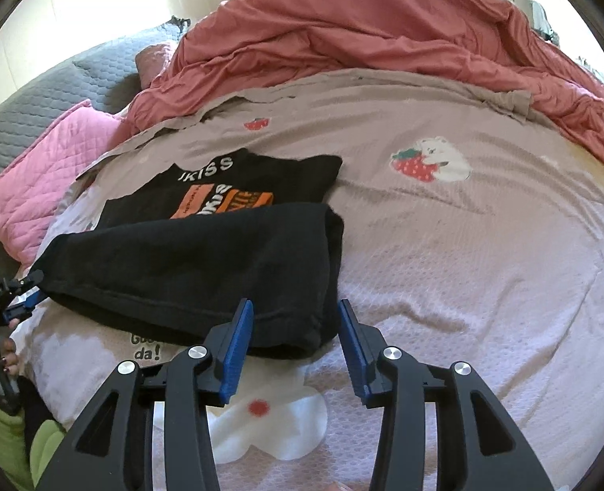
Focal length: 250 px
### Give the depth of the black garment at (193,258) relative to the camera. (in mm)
157 mm

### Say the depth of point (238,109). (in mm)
481 mm

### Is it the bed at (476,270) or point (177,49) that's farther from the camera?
point (177,49)

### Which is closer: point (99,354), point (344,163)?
point (99,354)

